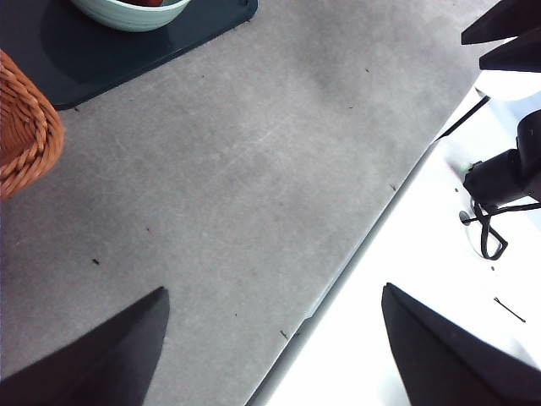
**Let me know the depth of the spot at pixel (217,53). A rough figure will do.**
Looks like 0.39 m.

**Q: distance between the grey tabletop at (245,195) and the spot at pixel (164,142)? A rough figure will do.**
It comes to 0.08 m.

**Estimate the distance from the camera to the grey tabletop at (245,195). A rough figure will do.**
About 0.35 m.

